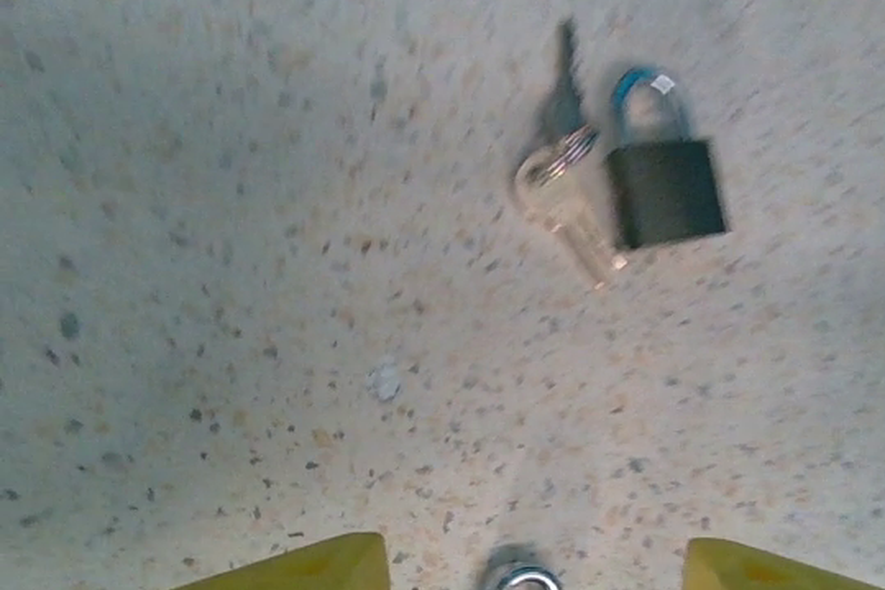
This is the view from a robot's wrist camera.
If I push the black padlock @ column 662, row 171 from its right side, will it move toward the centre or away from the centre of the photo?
toward the centre

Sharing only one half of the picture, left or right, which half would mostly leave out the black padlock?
left

